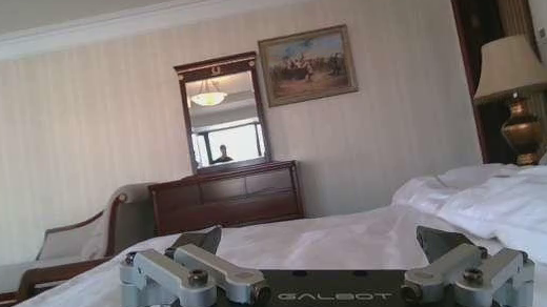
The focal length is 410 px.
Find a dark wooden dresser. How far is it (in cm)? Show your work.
Pixel: (255, 193)
Opposite edges: (153, 209), (298, 188)
Span in the image = sqrt((298 - 153)^2 + (209 - 188)^2) = 147 px
True span: about 112.6 cm
Depth = focal length * true span / span in the image = 410 * 112.6 / 147 = 314.1 cm
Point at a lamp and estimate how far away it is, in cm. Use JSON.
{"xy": [513, 70], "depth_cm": 214.8}
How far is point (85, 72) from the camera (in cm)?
374.0
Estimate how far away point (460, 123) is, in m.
3.506
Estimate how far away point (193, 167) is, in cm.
358.9
